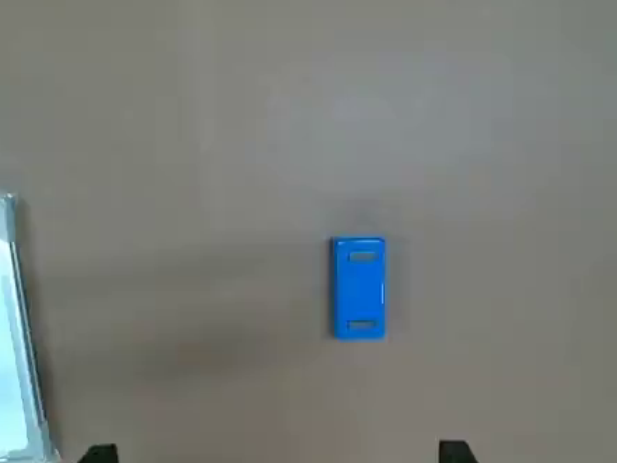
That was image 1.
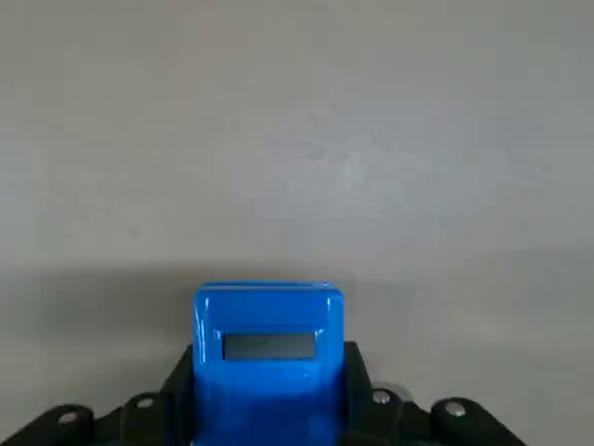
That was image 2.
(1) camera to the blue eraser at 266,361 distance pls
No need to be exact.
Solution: around 5 in
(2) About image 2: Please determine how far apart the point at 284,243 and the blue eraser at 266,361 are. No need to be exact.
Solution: around 3 in
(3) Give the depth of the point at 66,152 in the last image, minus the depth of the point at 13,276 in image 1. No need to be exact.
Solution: -15 in
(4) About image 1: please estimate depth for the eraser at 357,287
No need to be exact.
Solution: around 22 in
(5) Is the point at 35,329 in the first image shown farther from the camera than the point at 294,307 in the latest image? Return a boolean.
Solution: true
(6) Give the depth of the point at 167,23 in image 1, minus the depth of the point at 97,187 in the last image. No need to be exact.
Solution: 15 in
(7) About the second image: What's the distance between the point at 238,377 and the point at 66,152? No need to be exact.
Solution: around 5 in
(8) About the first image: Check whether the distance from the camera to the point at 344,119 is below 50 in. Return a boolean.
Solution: true
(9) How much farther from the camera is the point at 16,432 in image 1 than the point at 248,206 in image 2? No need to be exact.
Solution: 16 in
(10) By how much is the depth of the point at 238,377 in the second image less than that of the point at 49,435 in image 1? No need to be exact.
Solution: 18 in
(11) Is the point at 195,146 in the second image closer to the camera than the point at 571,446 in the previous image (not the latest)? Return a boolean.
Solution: true
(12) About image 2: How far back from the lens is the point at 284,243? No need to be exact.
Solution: around 8 in
